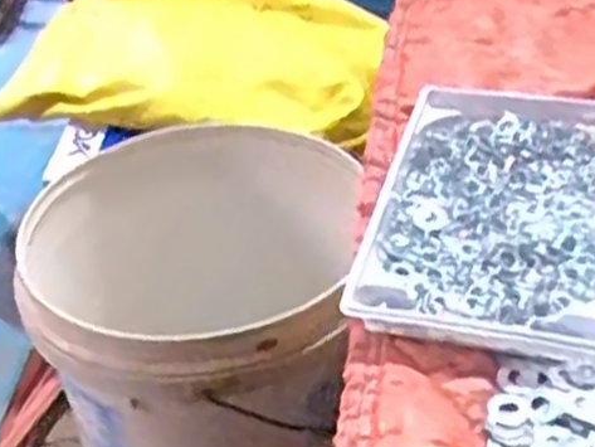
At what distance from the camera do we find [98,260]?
952 millimetres

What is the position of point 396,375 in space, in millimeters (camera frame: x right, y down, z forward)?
(54, 82, 523)

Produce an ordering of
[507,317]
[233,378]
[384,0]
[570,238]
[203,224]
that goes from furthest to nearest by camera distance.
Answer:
1. [384,0]
2. [203,224]
3. [233,378]
4. [570,238]
5. [507,317]

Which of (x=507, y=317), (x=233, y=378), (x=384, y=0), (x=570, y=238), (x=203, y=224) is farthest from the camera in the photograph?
(x=384, y=0)

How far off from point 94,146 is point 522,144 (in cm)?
49.8

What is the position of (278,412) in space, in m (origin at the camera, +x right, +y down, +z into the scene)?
(-0.014, 0.140, 0.722)

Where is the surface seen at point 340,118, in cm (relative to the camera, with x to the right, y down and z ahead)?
(4.0, -9.9, 91.0)

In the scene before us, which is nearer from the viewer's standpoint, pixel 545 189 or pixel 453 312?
pixel 453 312

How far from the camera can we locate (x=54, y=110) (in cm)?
104.0

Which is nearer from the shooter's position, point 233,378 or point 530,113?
point 530,113

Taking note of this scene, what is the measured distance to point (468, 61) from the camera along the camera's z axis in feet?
2.337

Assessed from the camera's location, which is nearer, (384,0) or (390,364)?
(390,364)

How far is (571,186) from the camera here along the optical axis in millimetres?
617

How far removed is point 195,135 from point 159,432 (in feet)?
0.987

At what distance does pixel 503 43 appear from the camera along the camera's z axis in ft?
2.381

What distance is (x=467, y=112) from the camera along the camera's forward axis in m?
0.657

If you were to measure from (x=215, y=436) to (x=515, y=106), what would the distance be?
0.340 m

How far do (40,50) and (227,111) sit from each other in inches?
10.63

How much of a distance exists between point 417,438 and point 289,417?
24.6 cm

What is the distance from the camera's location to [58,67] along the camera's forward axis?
1.078 metres

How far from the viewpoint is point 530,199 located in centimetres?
61.2

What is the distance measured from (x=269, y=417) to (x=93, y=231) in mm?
316

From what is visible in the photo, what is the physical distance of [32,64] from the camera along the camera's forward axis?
43.19 inches
